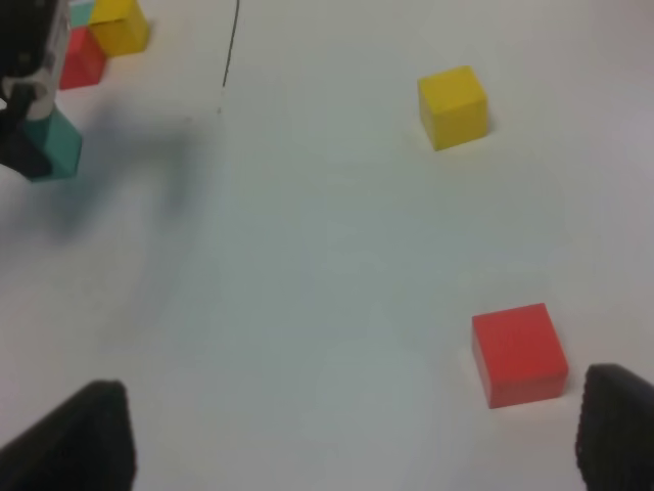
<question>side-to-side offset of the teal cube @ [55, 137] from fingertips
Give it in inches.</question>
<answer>left: 6.3</answer>
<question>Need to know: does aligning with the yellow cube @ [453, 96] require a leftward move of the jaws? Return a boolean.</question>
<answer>False</answer>
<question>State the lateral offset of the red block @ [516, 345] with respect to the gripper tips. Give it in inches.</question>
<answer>right: 3.8</answer>
